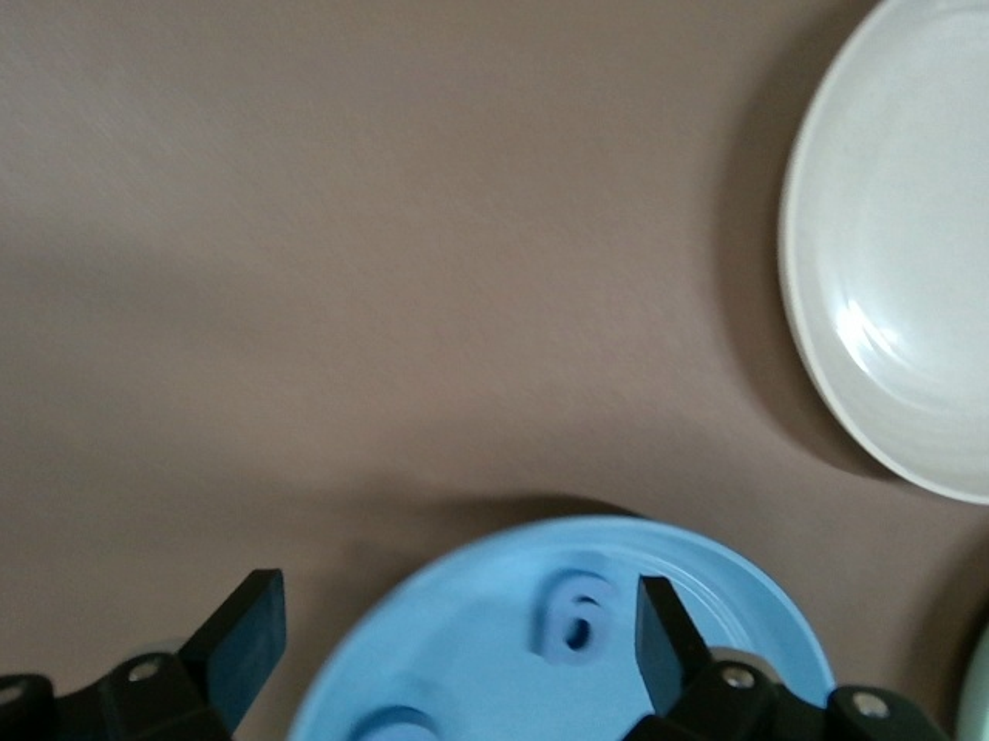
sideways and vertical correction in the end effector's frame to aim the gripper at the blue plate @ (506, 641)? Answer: 0.013 metres right, 0.037 metres down
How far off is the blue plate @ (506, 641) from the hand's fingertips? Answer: roughly 0.062 metres
